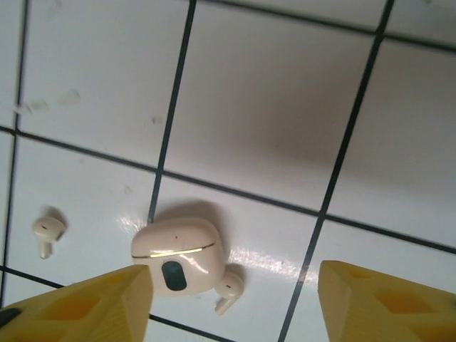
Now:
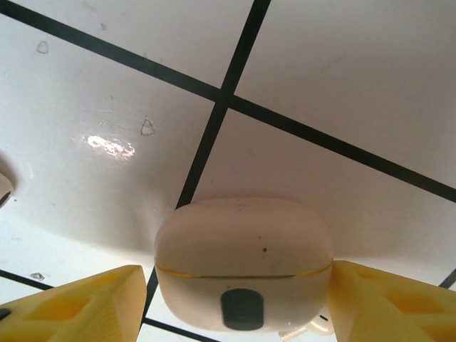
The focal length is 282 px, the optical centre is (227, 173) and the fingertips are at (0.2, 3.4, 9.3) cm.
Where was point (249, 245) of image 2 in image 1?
[169, 236]
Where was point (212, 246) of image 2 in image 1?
[154, 240]
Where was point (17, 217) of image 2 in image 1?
[67, 246]
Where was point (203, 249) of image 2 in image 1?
[150, 242]
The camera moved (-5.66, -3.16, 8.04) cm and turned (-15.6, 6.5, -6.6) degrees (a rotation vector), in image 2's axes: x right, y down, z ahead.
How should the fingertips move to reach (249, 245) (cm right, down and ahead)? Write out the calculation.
Match in image 1: (169, 236)
Lens distortion: small
With the camera's turn undone = (169, 236) rotated by (15.6, -6.5, 6.6) degrees = (134, 150)
Parallax in x = 134 - 249 = -115 px
Pixels from centre = 134 - 227 = -93 px
Depth = (focal length * move right - pixels from centre * move ahead) / parallax = (282 * (-5.66) - (-93) * 8.04) / (-115) = (-1596.12 - (-747.72)) / (-115) = -848.4 / (-115) = 7.4 cm
Right of the camera = (x - centre x) * depth / focal length = (249 - 227) * 7.4 / 282 = 0.6 cm
Down from the camera = (y - centre y) * depth / focal length = (245 - 173) * 7.4 / 282 = 1.9 cm
From the fingertips = (right, down, depth) - fingertips = (0.6, 1.9, 7.4) - (0.2, 3.4, 9.3) = (0.4, -1.5, -1.9) cm
Between the fingers? no
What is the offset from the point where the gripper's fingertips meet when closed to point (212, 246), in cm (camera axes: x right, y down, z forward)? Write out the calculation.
Match in image 1: (154, 240)
Lens distortion: small
With the camera's turn undone = (154, 240) rotated by (15.6, -6.5, 6.6) degrees = (118, 152)
Parallax in x = 118 - 212 = -94 px
Pixels from centre = 118 - 227 = -109 px
Depth = (focal length * move right - pixels from centre * move ahead) / parallax = (282 * (-5.66) - (-109) * 8.04) / (-94) = (-1596.12 - (-876.36)) / (-94) = -719.76 / (-94) = 7.7 cm
Right of the camera = (x - centre x) * depth / focal length = (212 - 227) * 7.7 / 282 = -0.4 cm
Down from the camera = (y - centre y) * depth / focal length = (246 - 173) * 7.7 / 282 = 2.0 cm
From the fingertips = (right, down, depth) - fingertips = (-0.4, 2.0, 7.7) - (0.2, 3.4, 9.3) = (-0.6, -1.4, -1.6) cm
Between the fingers? no
